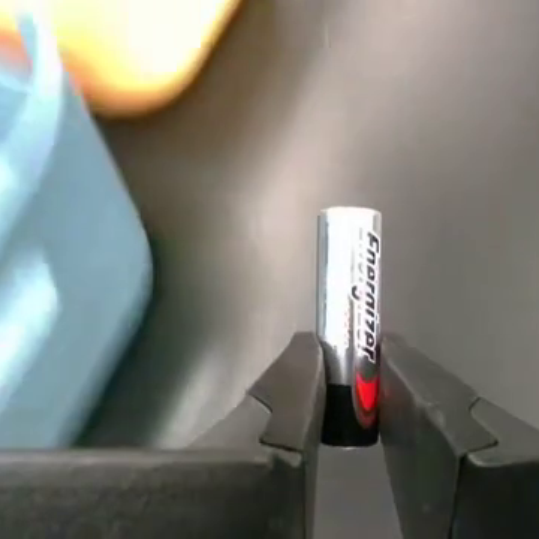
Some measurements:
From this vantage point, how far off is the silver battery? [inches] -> About 3.9 inches
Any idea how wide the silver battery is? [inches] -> About 0.5 inches
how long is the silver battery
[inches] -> About 1.9 inches
